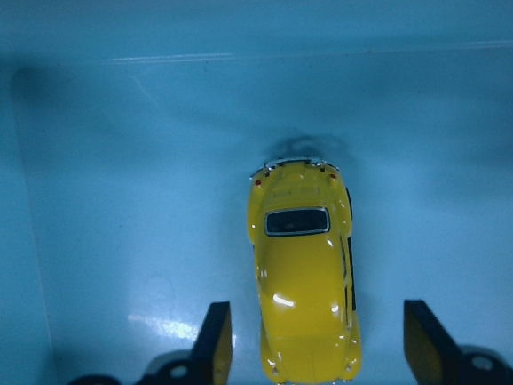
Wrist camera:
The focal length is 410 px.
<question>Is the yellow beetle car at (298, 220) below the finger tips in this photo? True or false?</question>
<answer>false</answer>
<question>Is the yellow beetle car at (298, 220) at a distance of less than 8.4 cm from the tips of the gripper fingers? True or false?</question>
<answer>true</answer>
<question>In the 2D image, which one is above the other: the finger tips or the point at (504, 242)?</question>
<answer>the point at (504, 242)</answer>
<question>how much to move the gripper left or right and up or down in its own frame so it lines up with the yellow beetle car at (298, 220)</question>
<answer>left by 0.7 cm / up by 3.8 cm</answer>
